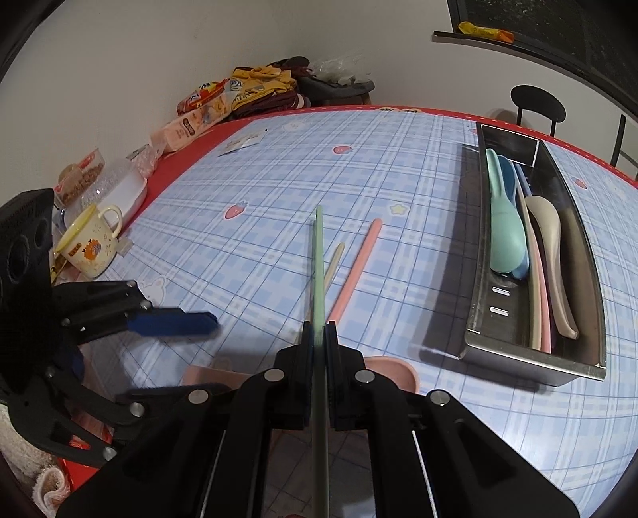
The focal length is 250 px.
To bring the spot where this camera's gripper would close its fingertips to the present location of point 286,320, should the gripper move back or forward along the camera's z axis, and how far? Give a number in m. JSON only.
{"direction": "forward", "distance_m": 0.030}

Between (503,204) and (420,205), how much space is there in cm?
7.5

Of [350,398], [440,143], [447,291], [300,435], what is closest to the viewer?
[350,398]

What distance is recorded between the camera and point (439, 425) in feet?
0.173

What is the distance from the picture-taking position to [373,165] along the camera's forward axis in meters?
0.257

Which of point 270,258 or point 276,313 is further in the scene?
point 270,258

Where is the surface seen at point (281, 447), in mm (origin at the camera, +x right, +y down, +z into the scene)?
(-20, 100, 107)

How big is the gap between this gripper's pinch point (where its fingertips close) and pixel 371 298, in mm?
45

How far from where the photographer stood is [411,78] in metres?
0.807

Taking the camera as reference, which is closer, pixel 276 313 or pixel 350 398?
pixel 350 398

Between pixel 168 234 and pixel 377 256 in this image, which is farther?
pixel 168 234

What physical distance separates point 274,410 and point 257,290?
4.79 inches

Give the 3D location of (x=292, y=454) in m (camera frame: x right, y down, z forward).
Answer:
(-0.014, 0.102, 0.104)

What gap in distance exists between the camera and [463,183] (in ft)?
0.680

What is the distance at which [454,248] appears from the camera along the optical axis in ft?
0.535

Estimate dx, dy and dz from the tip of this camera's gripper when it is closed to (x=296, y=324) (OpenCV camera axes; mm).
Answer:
(-15, 2, 27)

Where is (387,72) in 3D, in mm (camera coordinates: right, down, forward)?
(322, -883, 831)

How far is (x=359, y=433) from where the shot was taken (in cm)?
10.5

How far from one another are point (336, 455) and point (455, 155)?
1.030ft

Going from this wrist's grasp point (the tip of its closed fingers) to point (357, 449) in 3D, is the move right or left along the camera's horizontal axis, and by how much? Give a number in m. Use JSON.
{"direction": "right", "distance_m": 0.020}

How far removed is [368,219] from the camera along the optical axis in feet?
0.663

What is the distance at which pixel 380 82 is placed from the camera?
2.908 ft

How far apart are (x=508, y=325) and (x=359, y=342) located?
98 millimetres

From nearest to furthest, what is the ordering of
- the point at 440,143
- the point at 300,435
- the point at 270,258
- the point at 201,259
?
1. the point at 300,435
2. the point at 270,258
3. the point at 201,259
4. the point at 440,143

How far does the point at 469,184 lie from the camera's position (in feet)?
0.670

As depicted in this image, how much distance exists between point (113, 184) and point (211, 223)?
0.820 feet

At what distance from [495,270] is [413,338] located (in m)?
0.079
